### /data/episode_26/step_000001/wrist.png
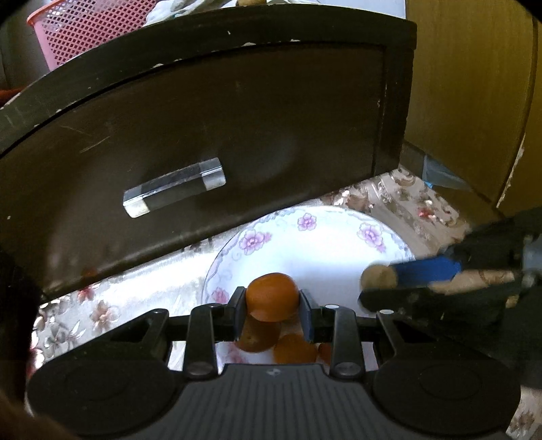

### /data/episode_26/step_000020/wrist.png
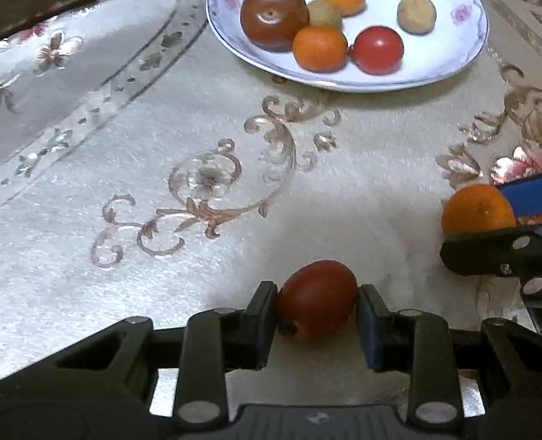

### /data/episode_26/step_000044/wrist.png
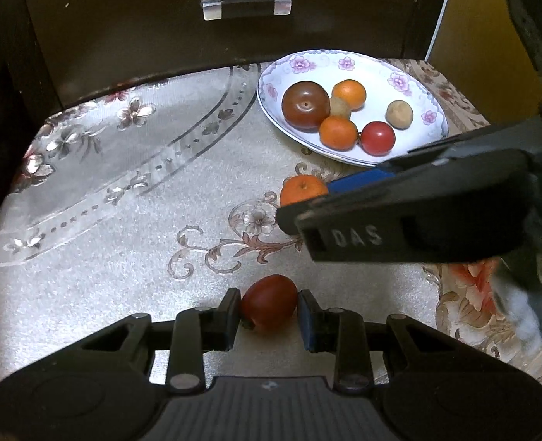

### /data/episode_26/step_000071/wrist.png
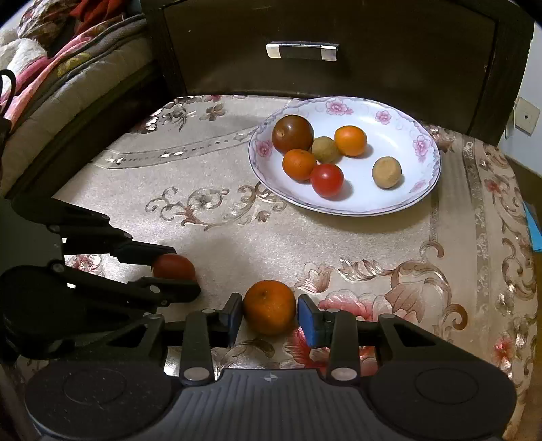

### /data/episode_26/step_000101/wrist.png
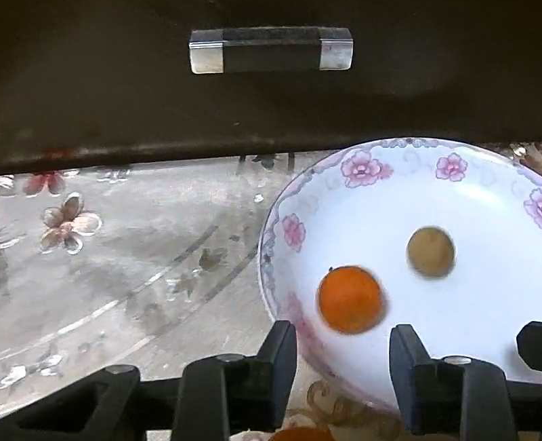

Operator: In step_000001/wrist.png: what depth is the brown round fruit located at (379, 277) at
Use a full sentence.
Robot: Relative to the camera, the brown round fruit located at (379, 277) sits at a depth of 0.149 m.
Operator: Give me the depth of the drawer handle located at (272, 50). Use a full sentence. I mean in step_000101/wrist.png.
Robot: The drawer handle located at (272, 50) sits 0.264 m from the camera.
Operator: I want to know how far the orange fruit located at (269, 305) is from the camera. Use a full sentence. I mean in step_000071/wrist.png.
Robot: Relative to the camera, the orange fruit located at (269, 305) sits at a depth of 0.132 m.
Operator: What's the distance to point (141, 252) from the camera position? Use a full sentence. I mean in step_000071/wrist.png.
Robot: From where the picture was taken, point (141, 252) is about 0.173 m away.
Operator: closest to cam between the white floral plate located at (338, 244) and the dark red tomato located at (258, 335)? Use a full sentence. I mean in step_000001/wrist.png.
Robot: Weighing the white floral plate located at (338, 244) against the dark red tomato located at (258, 335) for camera distance, the nearer is the dark red tomato.
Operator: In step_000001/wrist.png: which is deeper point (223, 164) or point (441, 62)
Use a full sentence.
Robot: As for point (223, 164) and point (441, 62), the farther away is point (441, 62).
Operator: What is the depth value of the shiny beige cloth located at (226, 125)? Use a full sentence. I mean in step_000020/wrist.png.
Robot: The camera is separated from the shiny beige cloth located at (226, 125) by 0.220 m.
